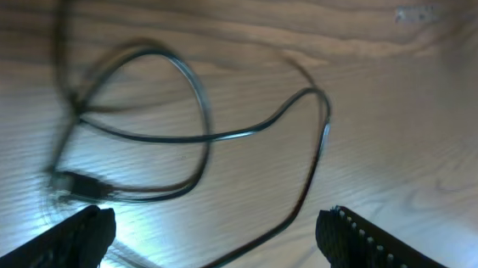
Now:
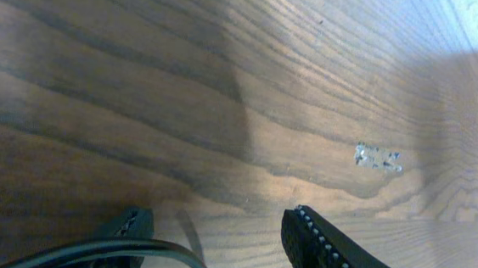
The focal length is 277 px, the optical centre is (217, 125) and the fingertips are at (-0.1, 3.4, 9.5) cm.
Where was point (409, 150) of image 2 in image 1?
[445, 0]
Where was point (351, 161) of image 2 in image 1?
[393, 22]
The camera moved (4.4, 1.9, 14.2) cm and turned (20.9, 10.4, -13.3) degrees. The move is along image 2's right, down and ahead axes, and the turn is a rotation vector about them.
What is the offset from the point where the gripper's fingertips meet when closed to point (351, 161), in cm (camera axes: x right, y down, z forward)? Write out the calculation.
In image 1: (393, 22)
Lens distortion: small, but there's too little parallax to triangulate reliably
Depth by eye ≈ 18.7 cm
Right of the camera = (x - centre x) * depth / focal length = (351 - 217) * 18.7 / 277 = 9.0 cm
Down from the camera = (y - centre y) * depth / focal length = (161 - 125) * 18.7 / 277 = 2.4 cm
Offset = (right, down, depth) - fingertips = (9.0, 2.4, 18.7) - (-0.1, 3.4, 9.5) = (9.1, -1.0, 9.2) cm
Between the fingers? no
